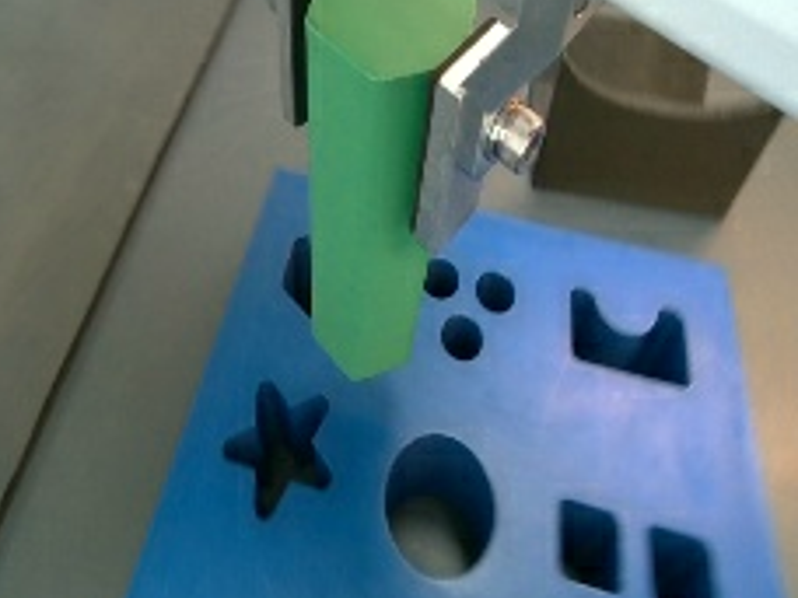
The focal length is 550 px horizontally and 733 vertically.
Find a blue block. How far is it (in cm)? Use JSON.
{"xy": [575, 410], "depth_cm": 22.8}
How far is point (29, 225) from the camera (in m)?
0.294
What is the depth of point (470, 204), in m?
0.139
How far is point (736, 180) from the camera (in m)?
0.320
